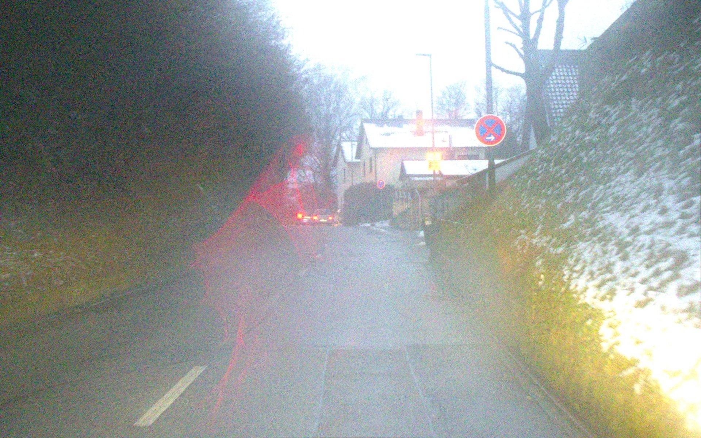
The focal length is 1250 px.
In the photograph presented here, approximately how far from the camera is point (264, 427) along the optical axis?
8.47m

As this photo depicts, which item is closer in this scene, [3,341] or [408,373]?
[408,373]

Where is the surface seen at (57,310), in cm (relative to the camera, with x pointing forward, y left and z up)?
(1788, 415, -135)

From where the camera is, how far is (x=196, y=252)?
1264 inches

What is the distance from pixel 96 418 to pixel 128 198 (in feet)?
69.5

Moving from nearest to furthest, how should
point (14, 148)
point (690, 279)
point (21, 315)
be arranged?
point (690, 279), point (21, 315), point (14, 148)

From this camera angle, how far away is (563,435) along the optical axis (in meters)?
8.52

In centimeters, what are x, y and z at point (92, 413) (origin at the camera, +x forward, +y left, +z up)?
(931, 191, -147)

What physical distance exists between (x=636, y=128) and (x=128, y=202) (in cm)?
1817

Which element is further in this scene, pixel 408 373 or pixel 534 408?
pixel 408 373

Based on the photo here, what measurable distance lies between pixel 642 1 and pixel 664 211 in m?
8.37

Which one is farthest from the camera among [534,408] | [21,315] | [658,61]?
[21,315]

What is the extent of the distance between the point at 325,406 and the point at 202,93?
74.4 ft

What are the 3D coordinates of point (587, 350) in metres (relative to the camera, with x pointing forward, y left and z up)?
(8.96, -1.71, -0.97)

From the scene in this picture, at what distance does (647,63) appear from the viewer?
15892 millimetres

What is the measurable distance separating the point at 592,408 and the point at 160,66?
67.8 feet

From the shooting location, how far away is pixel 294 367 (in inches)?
455

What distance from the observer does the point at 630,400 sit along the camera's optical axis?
752 centimetres

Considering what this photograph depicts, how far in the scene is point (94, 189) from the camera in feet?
87.3

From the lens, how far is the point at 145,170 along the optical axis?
31.8m

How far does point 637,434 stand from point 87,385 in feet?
17.9

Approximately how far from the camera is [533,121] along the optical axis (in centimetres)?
2350

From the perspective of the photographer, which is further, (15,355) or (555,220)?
(555,220)
